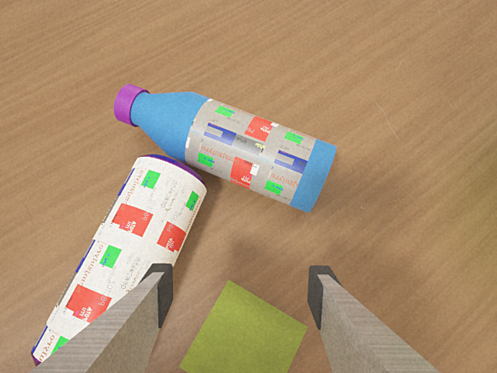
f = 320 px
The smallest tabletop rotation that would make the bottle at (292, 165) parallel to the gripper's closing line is 22 degrees.
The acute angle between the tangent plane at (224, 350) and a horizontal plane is 0 degrees.
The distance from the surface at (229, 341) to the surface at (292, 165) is 124 mm.
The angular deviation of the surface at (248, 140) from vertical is 78 degrees.
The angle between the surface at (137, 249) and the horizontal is 21 degrees.
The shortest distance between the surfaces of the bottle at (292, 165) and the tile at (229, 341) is 65 mm.
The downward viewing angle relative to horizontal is 69 degrees.
